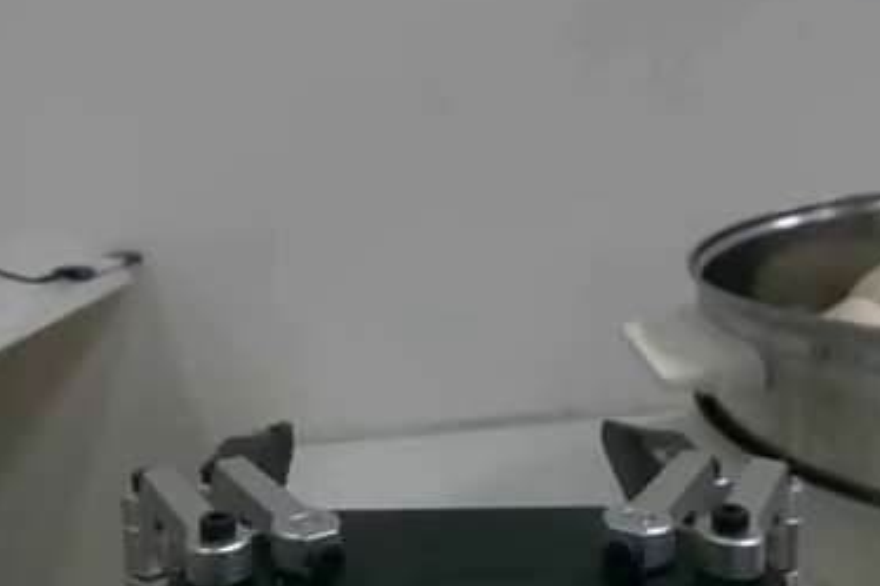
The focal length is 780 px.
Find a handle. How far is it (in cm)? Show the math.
Pixel: (697, 358)
Endpoints: (634, 349), (754, 349)
Span in the image = 754 - 634 = 120 px
True span: about 5.5 cm
Depth = focal length * true span / span in the image = 780 * 5.5 / 120 = 35.8 cm
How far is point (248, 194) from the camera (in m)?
0.738
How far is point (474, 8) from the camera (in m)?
0.680
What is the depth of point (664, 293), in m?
0.714
